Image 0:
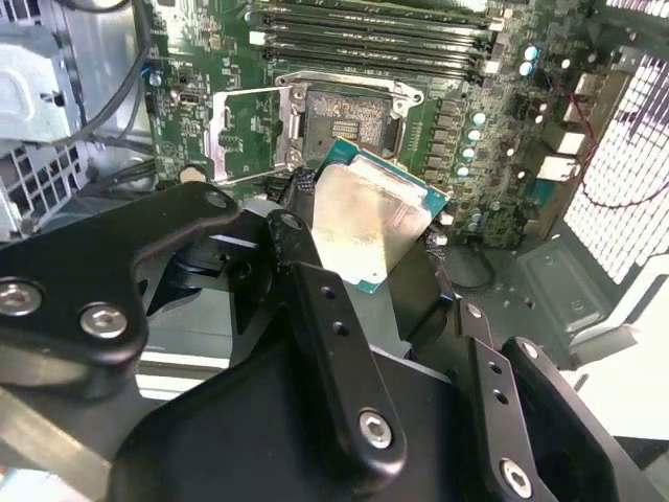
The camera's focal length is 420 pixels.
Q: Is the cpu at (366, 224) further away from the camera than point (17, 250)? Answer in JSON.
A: {"answer": true}
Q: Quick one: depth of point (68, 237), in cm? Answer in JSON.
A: {"answer_cm": 7.1}
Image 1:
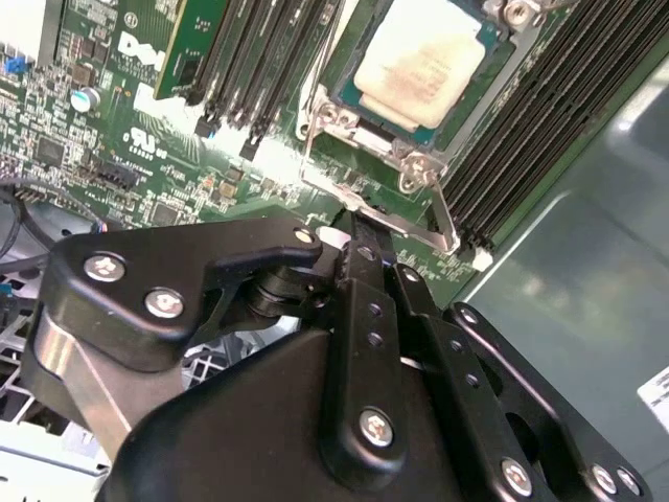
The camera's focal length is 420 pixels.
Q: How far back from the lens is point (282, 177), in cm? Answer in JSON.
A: {"answer_cm": 20.1}
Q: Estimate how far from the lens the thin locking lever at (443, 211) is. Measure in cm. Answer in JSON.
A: {"answer_cm": 19.3}
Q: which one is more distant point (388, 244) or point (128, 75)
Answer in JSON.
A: {"answer": "point (128, 75)"}
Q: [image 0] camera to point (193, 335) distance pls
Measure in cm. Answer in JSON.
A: {"answer_cm": 24.0}
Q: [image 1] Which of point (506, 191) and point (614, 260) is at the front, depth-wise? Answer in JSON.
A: {"answer": "point (614, 260)"}
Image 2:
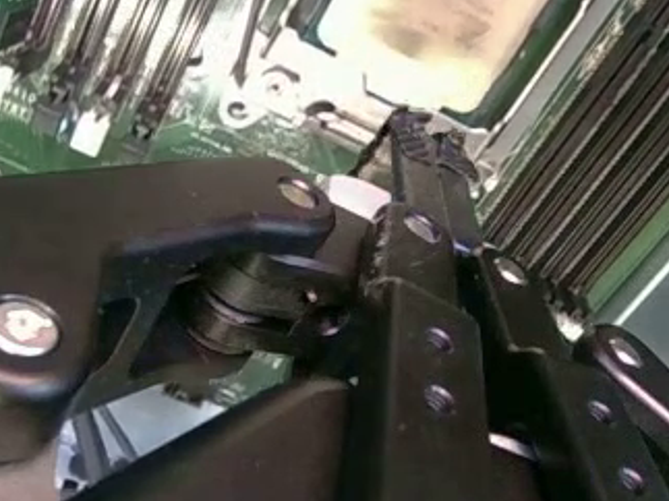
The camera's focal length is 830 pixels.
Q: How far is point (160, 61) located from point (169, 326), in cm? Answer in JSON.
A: {"answer_cm": 10.5}
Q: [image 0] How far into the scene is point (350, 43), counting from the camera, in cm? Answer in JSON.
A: {"answer_cm": 26.6}
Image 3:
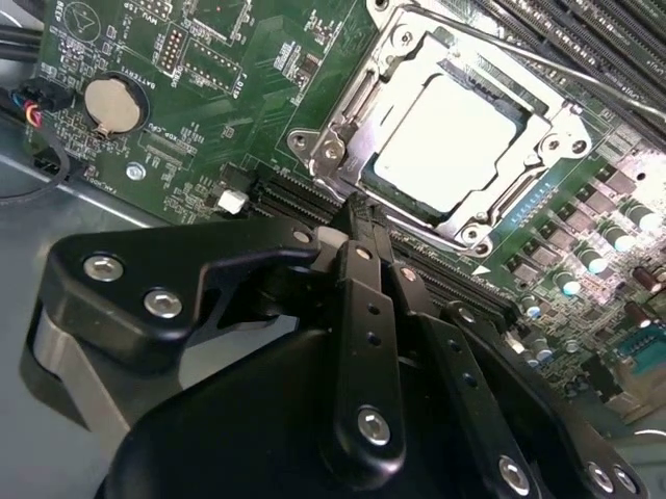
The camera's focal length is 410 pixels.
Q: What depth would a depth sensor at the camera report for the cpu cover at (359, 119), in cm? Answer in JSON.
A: {"answer_cm": 15.1}
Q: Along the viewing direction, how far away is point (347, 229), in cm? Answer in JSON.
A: {"answer_cm": 14.0}
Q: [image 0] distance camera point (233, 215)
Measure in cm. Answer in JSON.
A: {"answer_cm": 10.2}
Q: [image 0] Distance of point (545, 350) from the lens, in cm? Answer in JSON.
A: {"answer_cm": 25.2}
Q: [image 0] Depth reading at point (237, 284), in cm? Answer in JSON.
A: {"answer_cm": 10.6}
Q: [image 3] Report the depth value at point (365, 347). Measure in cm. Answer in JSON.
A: {"answer_cm": 7.9}
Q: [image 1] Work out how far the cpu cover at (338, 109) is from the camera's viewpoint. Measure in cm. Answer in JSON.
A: {"answer_cm": 17.9}
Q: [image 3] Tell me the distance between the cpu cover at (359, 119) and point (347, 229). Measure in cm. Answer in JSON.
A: {"answer_cm": 4.2}
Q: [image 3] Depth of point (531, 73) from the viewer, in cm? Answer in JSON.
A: {"answer_cm": 14.5}
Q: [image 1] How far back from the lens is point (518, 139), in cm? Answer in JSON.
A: {"answer_cm": 18.9}
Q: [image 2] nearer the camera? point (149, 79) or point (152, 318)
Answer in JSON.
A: {"answer": "point (152, 318)"}
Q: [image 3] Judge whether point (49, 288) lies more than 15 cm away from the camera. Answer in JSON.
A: {"answer": false}
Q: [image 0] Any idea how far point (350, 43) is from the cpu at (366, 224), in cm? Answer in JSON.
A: {"answer_cm": 17.3}
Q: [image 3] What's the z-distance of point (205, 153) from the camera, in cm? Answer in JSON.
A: {"answer_cm": 16.5}
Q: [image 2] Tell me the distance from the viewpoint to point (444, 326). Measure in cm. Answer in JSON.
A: {"answer_cm": 9.6}
